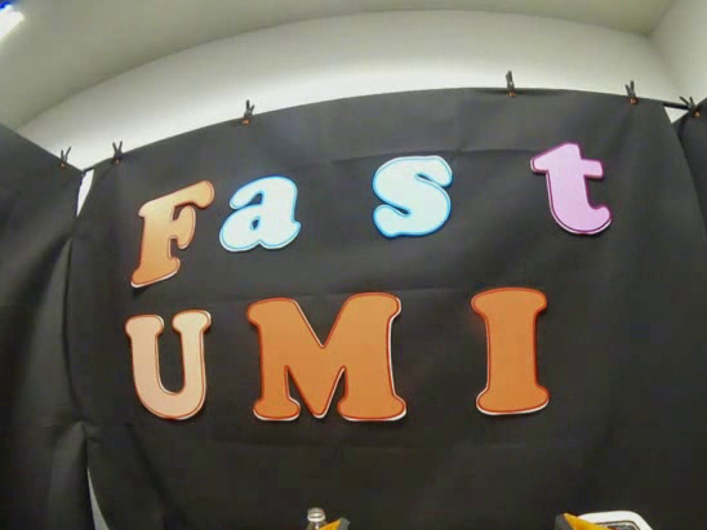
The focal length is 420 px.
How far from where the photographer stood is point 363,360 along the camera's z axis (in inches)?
36.56

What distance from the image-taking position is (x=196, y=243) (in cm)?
113.8

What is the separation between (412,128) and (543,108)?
400mm

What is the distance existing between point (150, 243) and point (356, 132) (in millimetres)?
716

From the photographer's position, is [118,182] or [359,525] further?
[118,182]

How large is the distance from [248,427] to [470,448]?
556 mm

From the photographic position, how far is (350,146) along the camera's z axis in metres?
1.128

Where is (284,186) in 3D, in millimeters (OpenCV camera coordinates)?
(-198, -252, 1126)

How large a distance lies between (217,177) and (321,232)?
0.438 m

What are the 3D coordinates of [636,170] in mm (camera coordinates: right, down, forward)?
(756, -347, 931)

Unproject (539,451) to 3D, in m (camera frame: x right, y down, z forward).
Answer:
(0.421, 0.483, 0.781)

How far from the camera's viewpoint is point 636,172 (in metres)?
0.930

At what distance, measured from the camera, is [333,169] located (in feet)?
3.651

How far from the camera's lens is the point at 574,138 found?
1.009 m

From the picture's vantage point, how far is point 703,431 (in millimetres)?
659

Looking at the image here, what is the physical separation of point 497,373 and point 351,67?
1.206m

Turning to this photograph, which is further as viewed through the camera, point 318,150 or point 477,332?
point 318,150

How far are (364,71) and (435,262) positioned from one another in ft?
2.738

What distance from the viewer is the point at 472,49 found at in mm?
1216

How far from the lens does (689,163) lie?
93.7 cm

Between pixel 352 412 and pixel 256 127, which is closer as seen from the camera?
pixel 352 412
